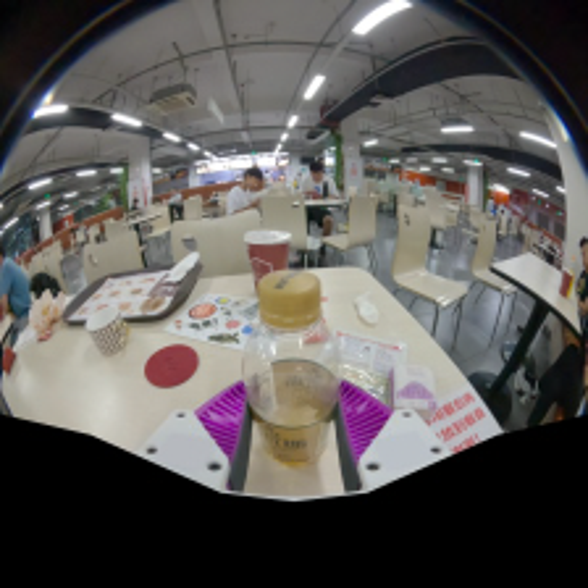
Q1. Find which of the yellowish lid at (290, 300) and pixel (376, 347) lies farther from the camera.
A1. That's pixel (376, 347).

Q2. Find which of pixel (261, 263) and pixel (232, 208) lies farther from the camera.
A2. That's pixel (232, 208).

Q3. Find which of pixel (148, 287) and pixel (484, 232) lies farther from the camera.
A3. That's pixel (484, 232).

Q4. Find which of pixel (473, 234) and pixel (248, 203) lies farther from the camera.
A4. That's pixel (473, 234).

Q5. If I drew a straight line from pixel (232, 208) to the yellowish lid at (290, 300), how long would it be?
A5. It comes to 95.8 inches.

